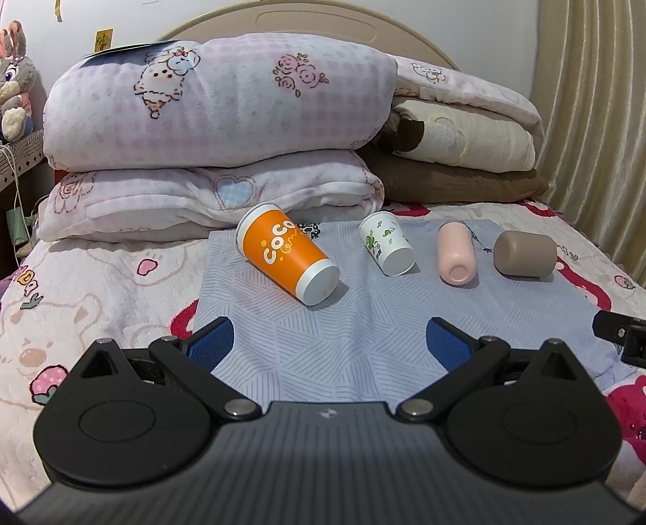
How far does the pink cup seen at (x=455, y=253) lie from the point of view of this shot? In inches, please. Number only.
Answer:
15.9
What's the z-distance of the light blue patterned cloth seen at (x=323, y=347) from the camera? In inches, please. Number only.
Answer:
12.2
How far is the taupe cup seen at (x=525, y=253) away from the pink cup seen at (x=455, y=253)? In inches, please. Number only.
Answer:
5.5
Which is nearer to us in this shot, the taupe cup seen at (x=525, y=253) or the spot at pixel (x=504, y=132)?
Answer:
taupe cup seen at (x=525, y=253)
The spot at pixel (x=434, y=135) is how far from the camera? In inches, please. Number only.
Answer:
24.1
Give the depth of the spot at pixel (x=209, y=460) relative to the camera. In inches, please. Number only.
Answer:
1.7
Check if the spot at pixel (x=416, y=49) is closer to camera than the spot at pixel (x=101, y=58).
Answer:
No
Need depth of the spot at pixel (x=69, y=226) from the camera. In inches, please. Number only.
Answer:
14.3
